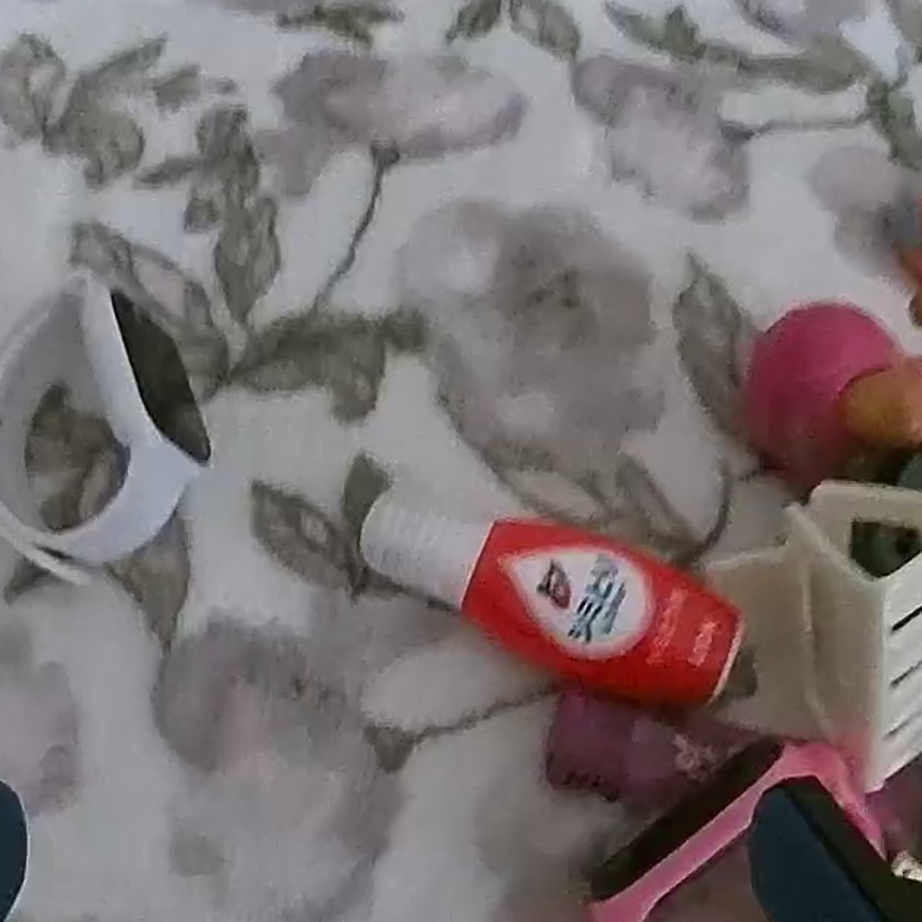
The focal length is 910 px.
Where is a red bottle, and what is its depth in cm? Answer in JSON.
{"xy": [609, 619], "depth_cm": 16.4}
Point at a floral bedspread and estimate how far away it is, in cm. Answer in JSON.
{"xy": [462, 81], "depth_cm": 23.2}
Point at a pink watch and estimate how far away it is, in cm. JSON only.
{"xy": [699, 824], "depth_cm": 14.9}
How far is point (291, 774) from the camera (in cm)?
17.2
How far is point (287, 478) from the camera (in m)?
0.192
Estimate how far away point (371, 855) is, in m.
0.167
